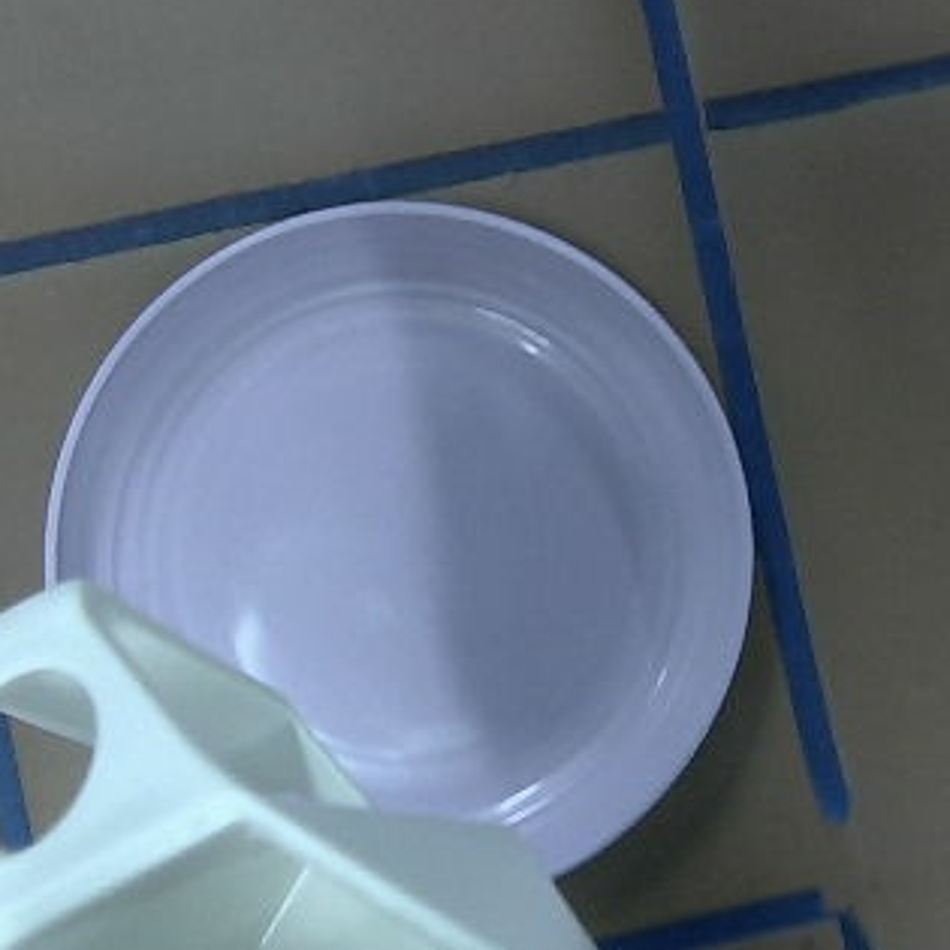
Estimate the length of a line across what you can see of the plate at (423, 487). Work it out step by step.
Actual span ≈ 19.7 cm
Edge pixels: (148, 305), (725, 690)
Span in the image = √((725 − 148)² + (690 − 305)²) = 694 px
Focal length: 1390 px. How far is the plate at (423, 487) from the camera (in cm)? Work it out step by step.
Distance from the camera = focal length × actual span ÷ span in the image = 1390 × 19.7 ÷ 694 = 39.5 cm
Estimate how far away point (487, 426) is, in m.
0.416
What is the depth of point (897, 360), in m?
0.426
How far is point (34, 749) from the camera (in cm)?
40.4
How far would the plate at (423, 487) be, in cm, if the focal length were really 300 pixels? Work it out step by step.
Distance from the camera = focal length × actual span ÷ span in the image = 300 × 19.7 ÷ 694 = 8.5 cm
